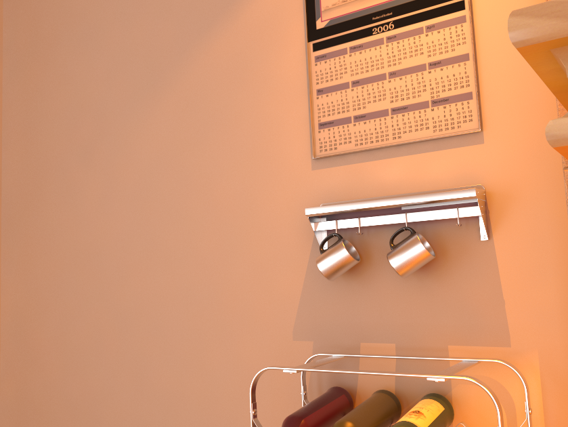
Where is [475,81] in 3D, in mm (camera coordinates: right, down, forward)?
(409, -281, 1271)

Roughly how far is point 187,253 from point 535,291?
940mm

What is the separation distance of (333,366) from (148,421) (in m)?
0.65

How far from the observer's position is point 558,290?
117 cm

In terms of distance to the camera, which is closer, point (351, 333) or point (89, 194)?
point (351, 333)

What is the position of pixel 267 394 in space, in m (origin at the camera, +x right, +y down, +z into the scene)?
(-0.04, 0.46, 1.54)

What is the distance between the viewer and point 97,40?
1997 millimetres

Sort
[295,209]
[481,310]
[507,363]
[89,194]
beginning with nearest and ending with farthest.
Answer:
[507,363]
[481,310]
[295,209]
[89,194]

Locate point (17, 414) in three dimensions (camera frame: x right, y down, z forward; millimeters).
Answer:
(-928, 698, 2116)

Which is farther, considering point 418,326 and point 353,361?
point 353,361

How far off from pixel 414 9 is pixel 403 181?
1.30ft

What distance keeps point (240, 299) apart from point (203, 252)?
7.2 inches

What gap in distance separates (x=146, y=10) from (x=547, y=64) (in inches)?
60.1

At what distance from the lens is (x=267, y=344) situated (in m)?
1.54

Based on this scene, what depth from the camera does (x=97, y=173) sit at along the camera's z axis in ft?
6.42

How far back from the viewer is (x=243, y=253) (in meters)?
1.60

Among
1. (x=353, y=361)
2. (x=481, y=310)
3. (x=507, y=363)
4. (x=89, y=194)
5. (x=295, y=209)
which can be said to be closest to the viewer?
(x=507, y=363)

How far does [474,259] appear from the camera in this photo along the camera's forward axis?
4.13 feet

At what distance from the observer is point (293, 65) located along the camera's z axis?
1549mm

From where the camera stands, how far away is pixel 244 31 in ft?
5.41

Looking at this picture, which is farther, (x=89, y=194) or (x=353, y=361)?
(x=89, y=194)

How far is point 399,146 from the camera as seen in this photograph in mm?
1370

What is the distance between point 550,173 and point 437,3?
0.46 meters
